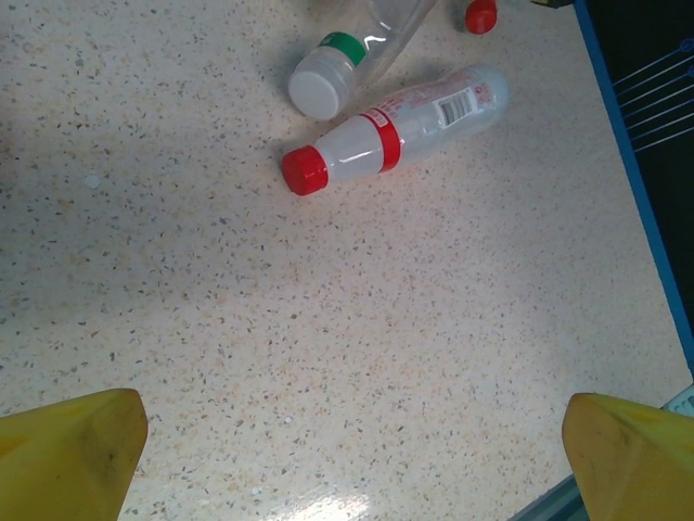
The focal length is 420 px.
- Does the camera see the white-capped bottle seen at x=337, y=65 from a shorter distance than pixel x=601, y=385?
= Yes.
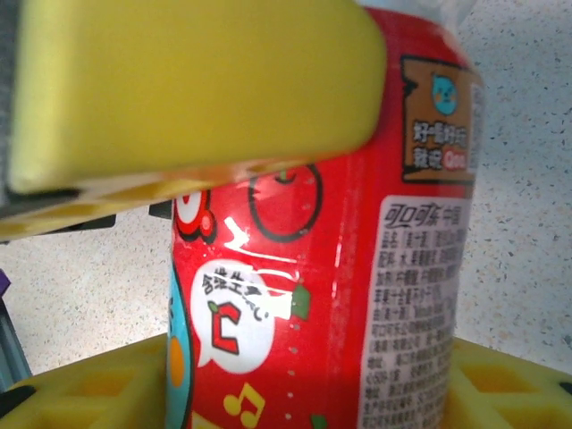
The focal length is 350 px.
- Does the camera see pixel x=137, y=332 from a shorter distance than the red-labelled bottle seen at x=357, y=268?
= No.
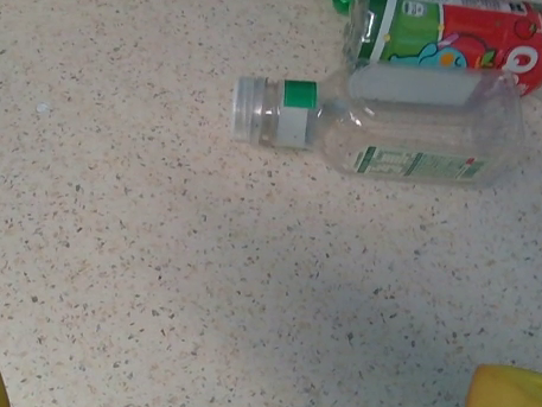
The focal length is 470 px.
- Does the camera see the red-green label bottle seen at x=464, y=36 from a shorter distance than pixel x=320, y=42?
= Yes.
